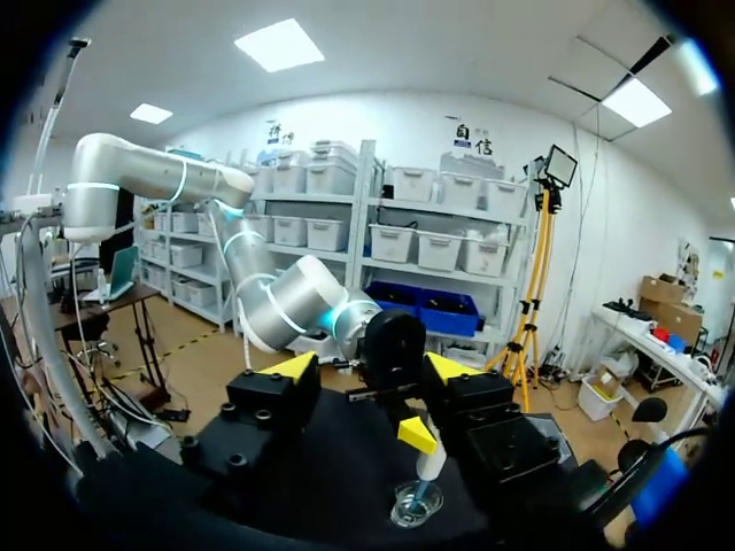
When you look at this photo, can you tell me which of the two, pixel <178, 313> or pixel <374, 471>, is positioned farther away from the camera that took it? Pixel <178, 313>.
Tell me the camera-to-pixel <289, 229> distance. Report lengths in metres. 1.83 metres.
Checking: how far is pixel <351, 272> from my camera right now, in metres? 1.71 metres.
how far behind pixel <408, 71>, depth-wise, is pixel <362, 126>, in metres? 0.45 metres.
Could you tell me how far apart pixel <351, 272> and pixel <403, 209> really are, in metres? 0.71 metres.
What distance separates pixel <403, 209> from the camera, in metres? 1.98 metres.
